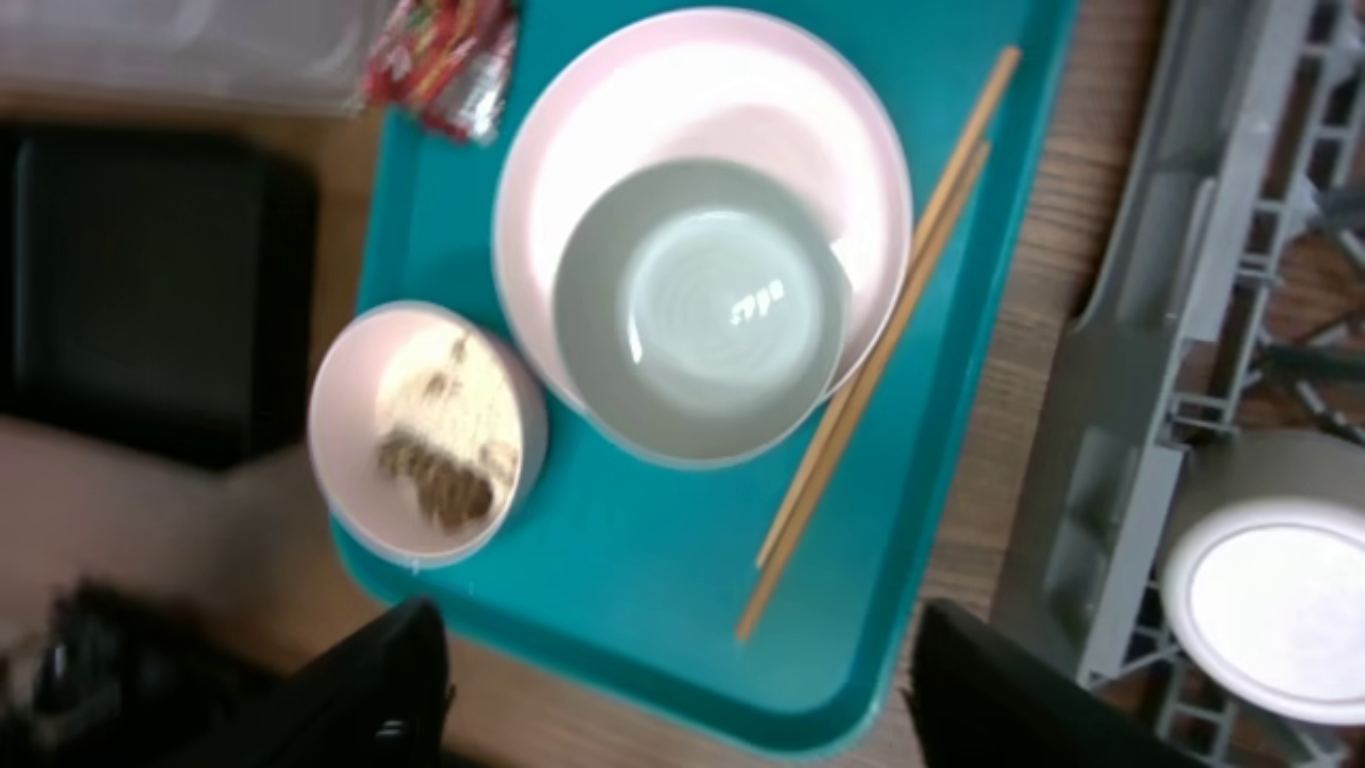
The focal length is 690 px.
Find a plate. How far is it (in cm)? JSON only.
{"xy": [713, 84], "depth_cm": 30.0}
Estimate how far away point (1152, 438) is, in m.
0.181
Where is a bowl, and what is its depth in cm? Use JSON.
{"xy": [698, 284], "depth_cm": 31.5}
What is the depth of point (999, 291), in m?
0.269
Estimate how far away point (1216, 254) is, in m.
0.174
